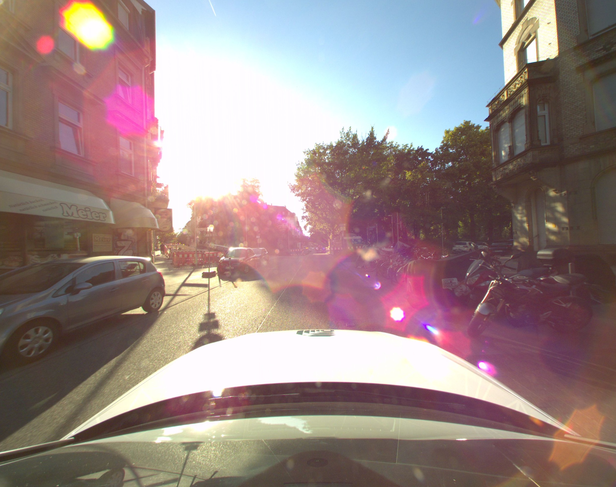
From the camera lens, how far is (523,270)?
4.53 metres

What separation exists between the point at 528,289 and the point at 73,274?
7.59 metres

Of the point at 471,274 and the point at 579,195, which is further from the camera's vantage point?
the point at 579,195

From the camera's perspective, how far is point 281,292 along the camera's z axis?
745 centimetres

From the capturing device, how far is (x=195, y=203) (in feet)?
206

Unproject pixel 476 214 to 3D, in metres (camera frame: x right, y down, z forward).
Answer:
(28.15, -4.61, 39.51)

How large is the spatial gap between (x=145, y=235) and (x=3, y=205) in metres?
6.88

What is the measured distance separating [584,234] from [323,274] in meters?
11.0

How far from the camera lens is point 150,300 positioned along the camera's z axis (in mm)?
5801

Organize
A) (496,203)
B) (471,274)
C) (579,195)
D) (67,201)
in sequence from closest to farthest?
(471,274) < (67,201) < (579,195) < (496,203)

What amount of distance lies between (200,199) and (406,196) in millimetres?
53523

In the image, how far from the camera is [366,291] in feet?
24.2

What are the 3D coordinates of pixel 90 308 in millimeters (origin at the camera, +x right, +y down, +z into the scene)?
(-4047, 1192, 4209)

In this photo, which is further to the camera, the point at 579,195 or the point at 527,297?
the point at 579,195

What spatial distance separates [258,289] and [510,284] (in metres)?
6.99

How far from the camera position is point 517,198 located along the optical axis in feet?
42.1

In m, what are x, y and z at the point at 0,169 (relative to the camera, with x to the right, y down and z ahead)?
(-9.41, -2.16, 6.96)

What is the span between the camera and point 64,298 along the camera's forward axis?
12.7 ft

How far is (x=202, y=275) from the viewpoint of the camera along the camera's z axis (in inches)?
484

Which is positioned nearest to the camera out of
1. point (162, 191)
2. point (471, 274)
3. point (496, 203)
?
point (471, 274)

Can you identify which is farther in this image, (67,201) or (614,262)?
(614,262)

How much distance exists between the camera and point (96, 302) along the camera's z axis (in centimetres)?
439

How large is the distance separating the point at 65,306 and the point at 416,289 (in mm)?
6754
